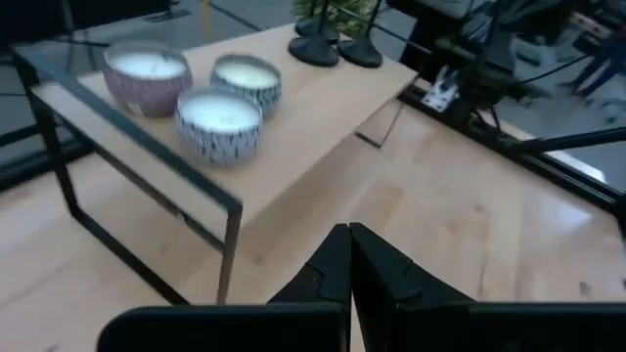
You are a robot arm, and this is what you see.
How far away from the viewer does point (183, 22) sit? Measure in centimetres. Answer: 264
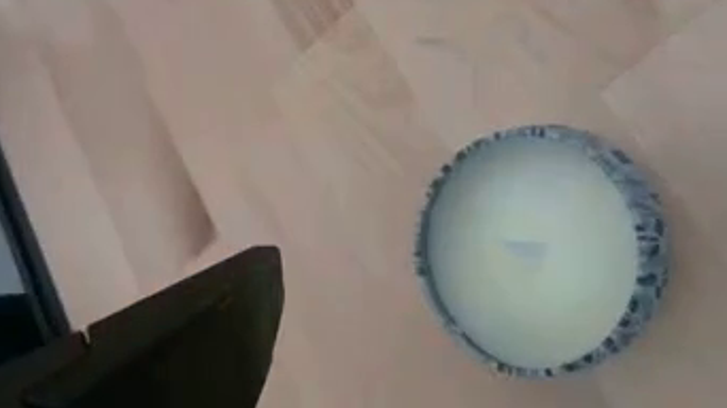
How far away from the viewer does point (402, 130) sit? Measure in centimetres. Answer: 22
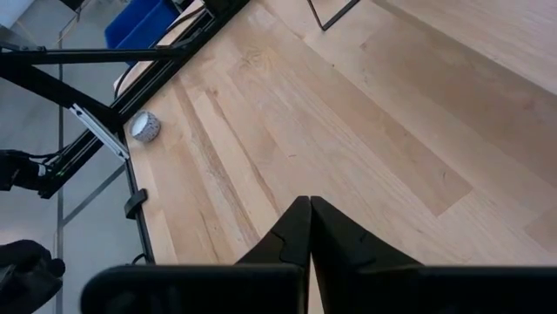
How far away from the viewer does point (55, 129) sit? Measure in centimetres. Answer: 285
